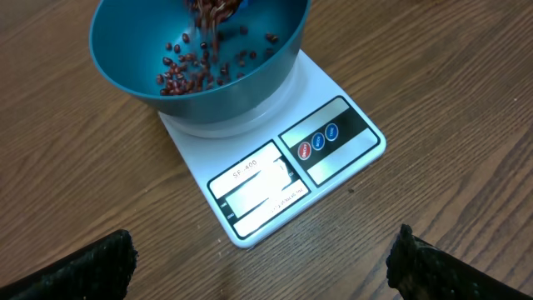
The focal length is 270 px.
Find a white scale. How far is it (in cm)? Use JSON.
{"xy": [271, 158], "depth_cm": 22.8}
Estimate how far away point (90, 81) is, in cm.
32.7
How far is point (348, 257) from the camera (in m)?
0.208
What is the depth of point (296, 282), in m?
0.206
